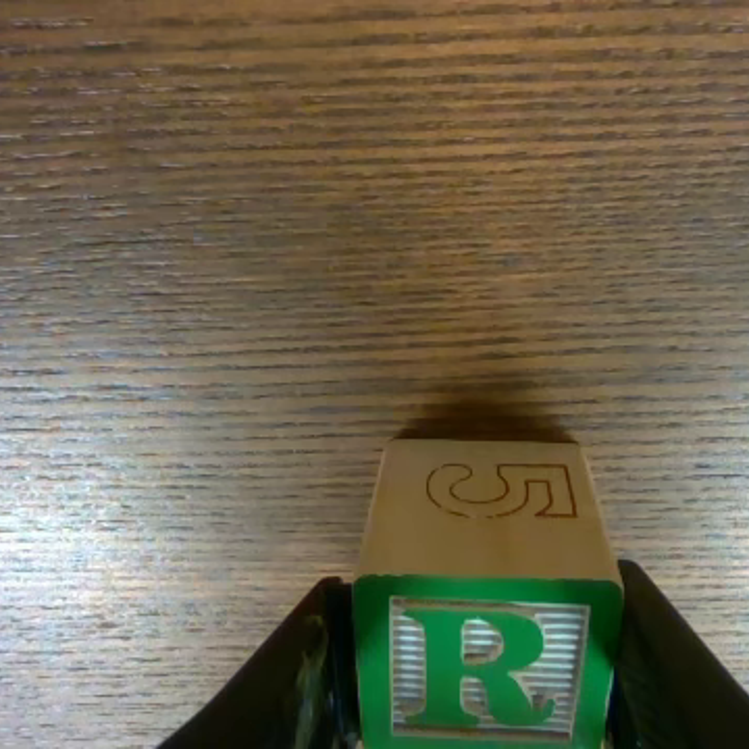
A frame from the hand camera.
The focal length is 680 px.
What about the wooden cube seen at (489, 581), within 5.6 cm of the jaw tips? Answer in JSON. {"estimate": true}
